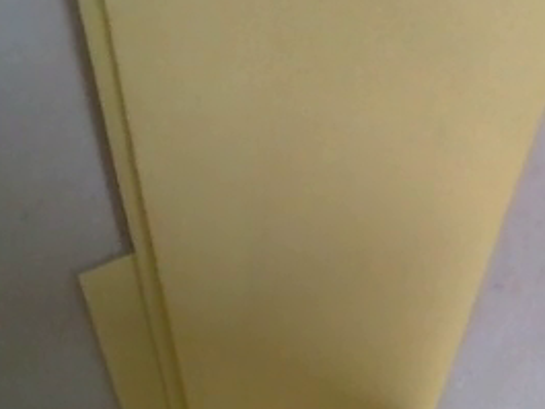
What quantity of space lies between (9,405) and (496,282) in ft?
0.18

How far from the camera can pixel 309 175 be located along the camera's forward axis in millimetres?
75

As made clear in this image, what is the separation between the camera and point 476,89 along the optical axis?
8.4cm

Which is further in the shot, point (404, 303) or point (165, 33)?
point (404, 303)

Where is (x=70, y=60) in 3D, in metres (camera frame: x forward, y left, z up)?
(0.065, 0.015, 0.011)

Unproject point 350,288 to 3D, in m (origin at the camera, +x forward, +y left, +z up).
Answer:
(0.081, -0.008, -0.008)

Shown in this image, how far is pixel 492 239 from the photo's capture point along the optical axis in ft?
0.30

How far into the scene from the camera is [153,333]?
7.3 cm

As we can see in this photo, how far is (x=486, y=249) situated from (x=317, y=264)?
2.5 cm

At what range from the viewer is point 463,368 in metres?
0.10

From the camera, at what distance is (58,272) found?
69 millimetres

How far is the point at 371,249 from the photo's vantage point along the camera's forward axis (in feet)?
0.27

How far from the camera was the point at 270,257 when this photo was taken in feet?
0.25

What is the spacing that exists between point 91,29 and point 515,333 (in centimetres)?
6.6

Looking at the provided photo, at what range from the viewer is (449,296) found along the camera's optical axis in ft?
0.29

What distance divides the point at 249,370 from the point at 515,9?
0.05 metres

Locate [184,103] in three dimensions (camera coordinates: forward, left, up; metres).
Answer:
(0.067, 0.007, 0.008)
